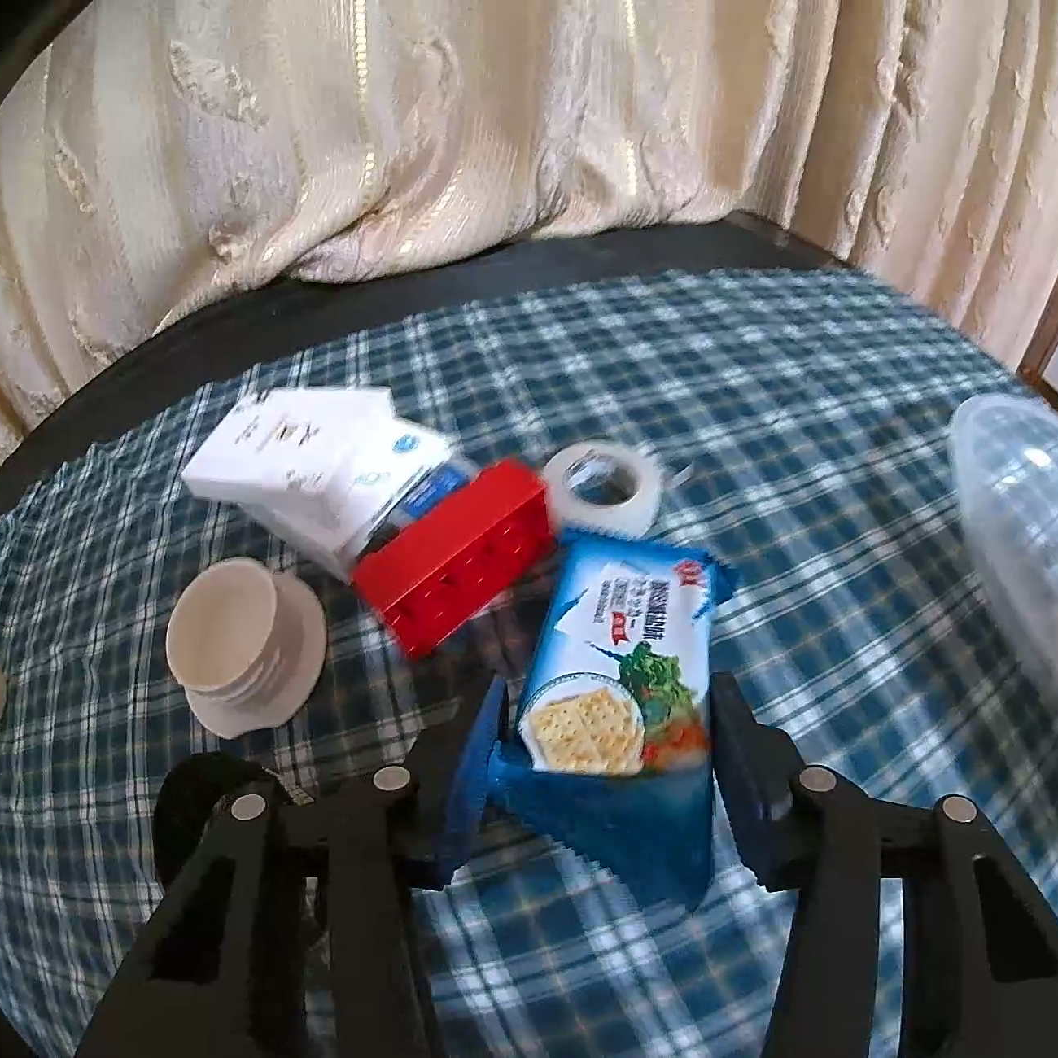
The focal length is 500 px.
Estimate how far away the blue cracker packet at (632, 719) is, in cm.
10.7
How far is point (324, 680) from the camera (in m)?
0.142
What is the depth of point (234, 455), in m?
0.156
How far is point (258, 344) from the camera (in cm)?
27.4
